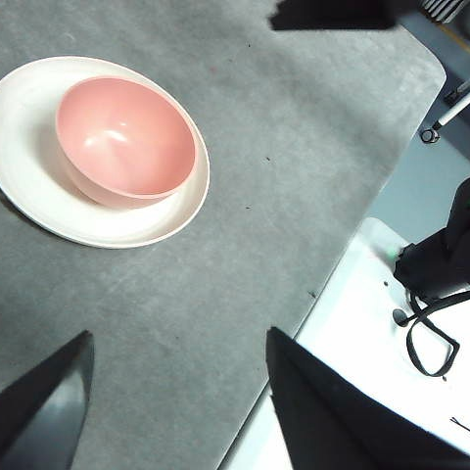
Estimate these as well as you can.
From the jaws, how far left or right is the bowl near x=126, y=137, in inches? Answer in JSON. Use signs: + is right.
=> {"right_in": -2.1}
To aim at the bowl near x=126, y=137, must I shift up or down in what my camera sees? Answer in JSON.
=> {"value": "up"}
What's the approach-axis offset to the bowl near x=126, y=137 from the fingertips, in inches? Answer in JSON.
=> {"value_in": 12.6}
